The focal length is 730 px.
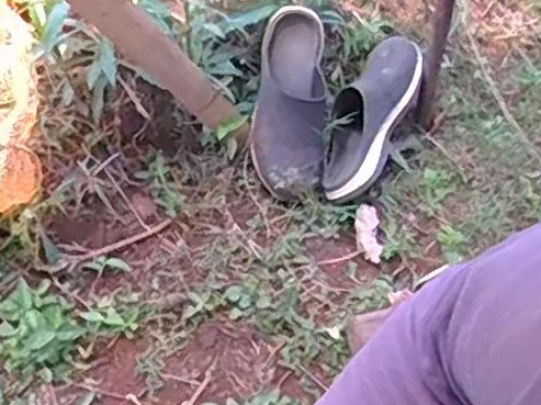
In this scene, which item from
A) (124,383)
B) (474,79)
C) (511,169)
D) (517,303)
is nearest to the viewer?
(517,303)

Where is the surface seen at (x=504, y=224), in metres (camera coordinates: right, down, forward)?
(0.319, 0.030, 0.995)

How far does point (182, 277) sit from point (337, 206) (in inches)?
9.06

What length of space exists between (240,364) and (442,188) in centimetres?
40.1

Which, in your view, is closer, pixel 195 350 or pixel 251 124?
pixel 195 350

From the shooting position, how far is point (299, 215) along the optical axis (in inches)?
39.56

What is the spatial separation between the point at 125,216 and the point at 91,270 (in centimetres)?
9.8

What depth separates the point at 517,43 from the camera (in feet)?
4.155

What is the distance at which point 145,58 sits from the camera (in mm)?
810

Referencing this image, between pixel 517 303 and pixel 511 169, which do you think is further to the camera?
pixel 511 169

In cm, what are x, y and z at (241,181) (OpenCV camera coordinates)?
(-4.1, -3.0, 104.7)

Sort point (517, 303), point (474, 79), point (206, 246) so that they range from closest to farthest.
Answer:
point (517, 303)
point (206, 246)
point (474, 79)

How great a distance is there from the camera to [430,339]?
0.371 metres

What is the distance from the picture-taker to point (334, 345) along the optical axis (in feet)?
2.887

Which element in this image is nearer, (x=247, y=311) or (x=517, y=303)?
(x=517, y=303)

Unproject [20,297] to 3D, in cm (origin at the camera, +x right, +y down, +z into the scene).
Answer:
(-29.8, 11.4, 87.2)

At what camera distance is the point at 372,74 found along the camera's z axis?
1.005 meters

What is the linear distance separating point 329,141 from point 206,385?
0.395 meters

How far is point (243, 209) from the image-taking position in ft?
3.338

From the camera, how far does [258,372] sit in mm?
871

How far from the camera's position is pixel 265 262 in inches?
37.64

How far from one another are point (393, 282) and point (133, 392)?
351mm

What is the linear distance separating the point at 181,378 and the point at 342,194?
327mm
